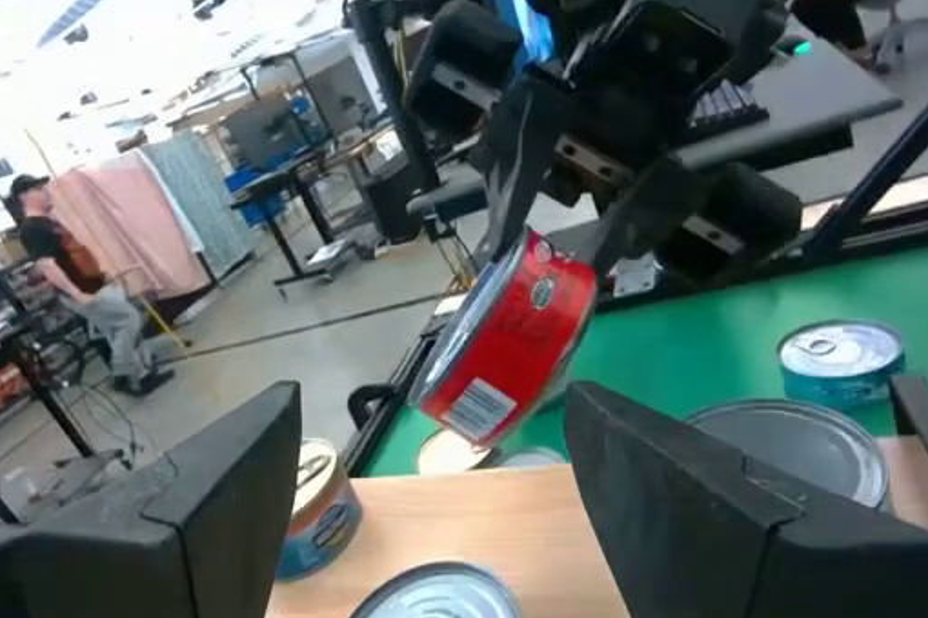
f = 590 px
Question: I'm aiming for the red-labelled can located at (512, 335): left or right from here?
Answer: right

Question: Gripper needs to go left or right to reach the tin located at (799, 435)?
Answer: right

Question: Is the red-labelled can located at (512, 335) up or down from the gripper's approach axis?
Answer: down

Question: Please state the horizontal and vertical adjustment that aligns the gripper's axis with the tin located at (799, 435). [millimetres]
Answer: right: 163 / down: 80

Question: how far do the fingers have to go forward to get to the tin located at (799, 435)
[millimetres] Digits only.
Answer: 113

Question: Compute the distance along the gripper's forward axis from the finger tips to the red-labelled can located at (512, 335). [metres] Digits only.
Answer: 0.084

